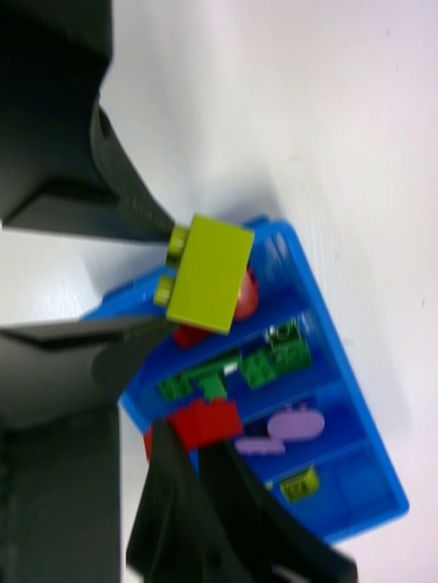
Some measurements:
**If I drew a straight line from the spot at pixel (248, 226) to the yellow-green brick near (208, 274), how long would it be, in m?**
The distance is about 0.24 meters.

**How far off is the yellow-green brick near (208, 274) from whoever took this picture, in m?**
Maybe 0.10 meters.

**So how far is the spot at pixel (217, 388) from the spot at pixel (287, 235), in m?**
Roughly 0.18 meters in a straight line.

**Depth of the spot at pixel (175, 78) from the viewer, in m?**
The depth is 0.31 meters.

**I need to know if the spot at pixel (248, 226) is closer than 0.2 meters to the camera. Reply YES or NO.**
NO.

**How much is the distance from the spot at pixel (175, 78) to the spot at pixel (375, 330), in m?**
0.33 meters or so.

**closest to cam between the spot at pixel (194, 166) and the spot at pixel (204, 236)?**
Should be the spot at pixel (204, 236).

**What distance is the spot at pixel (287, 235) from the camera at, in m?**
Estimated at 0.28 meters.

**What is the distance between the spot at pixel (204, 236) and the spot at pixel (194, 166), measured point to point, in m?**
Looks like 0.25 meters.

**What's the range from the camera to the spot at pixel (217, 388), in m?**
That's 0.37 meters.

